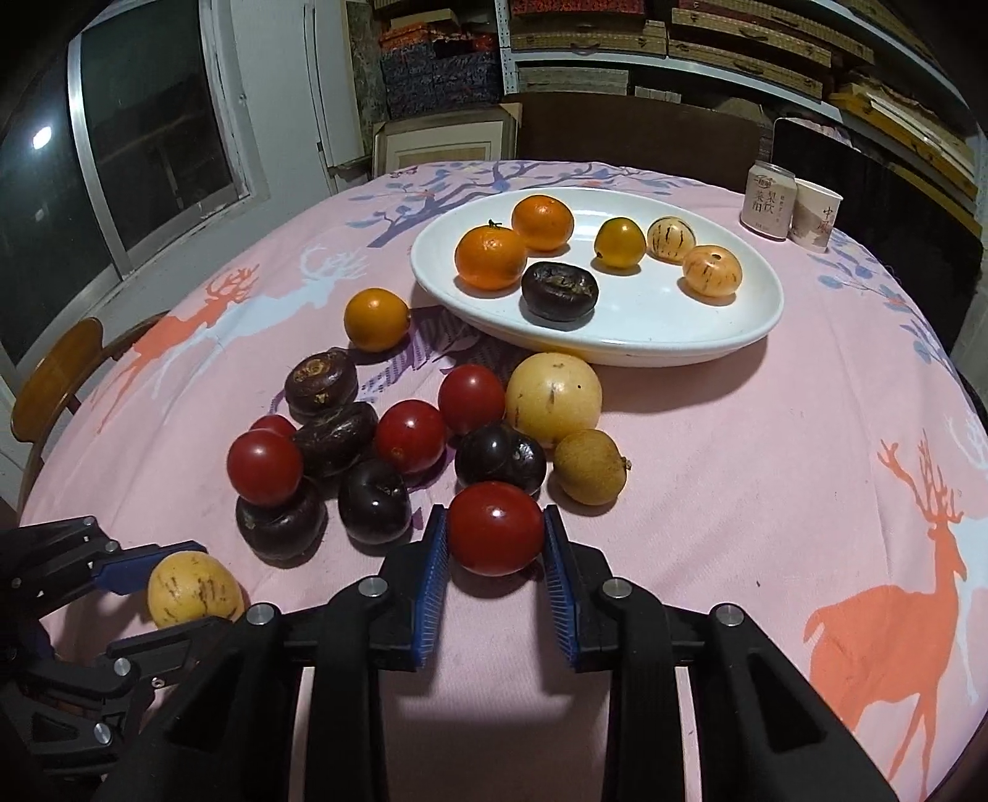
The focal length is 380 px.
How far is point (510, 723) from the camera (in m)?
0.092
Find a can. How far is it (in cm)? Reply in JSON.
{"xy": [770, 193], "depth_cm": 29.3}
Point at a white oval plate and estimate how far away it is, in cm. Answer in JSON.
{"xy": [643, 321], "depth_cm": 20.9}
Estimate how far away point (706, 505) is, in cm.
13.7
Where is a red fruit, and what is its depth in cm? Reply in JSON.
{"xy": [495, 527], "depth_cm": 10.7}
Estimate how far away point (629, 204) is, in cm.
30.3
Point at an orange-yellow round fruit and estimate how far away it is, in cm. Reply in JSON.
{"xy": [543, 221], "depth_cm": 24.9}
